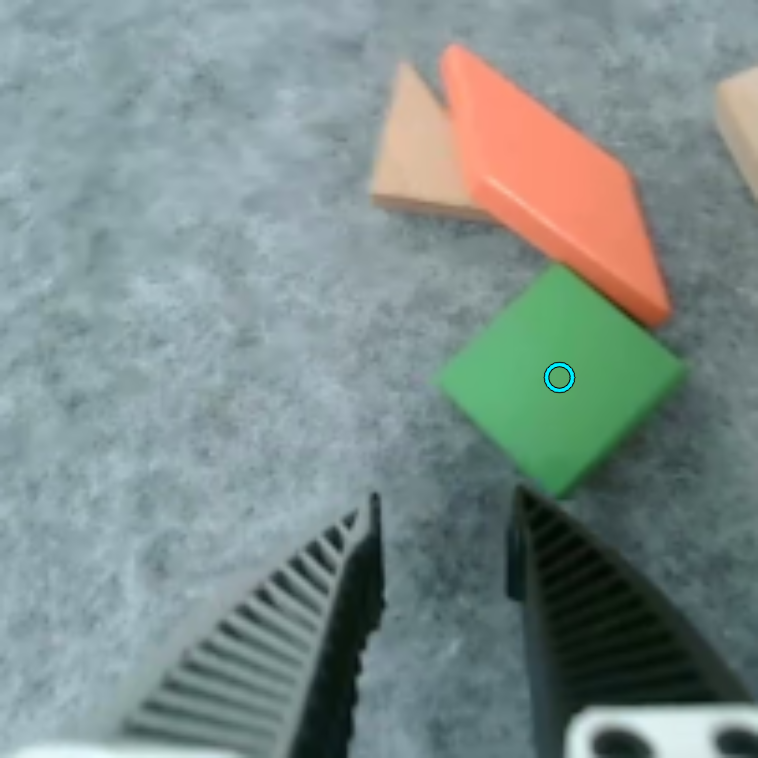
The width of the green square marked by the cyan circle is 3 cm.
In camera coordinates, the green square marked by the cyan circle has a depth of 14 cm.
